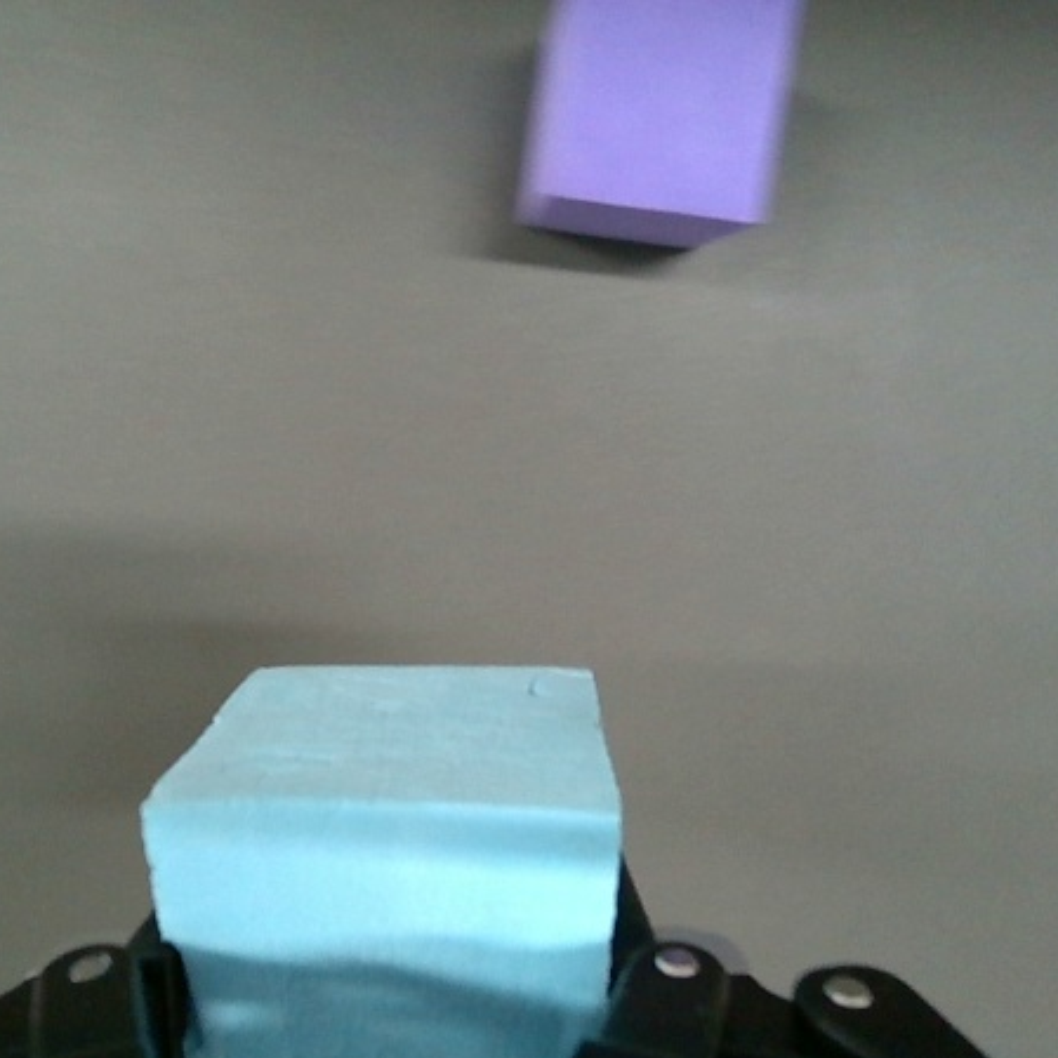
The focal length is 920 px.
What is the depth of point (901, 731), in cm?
34.9
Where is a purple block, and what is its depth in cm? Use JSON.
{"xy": [658, 116], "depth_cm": 24.7}
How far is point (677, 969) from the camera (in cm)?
11.1
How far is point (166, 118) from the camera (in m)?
0.297
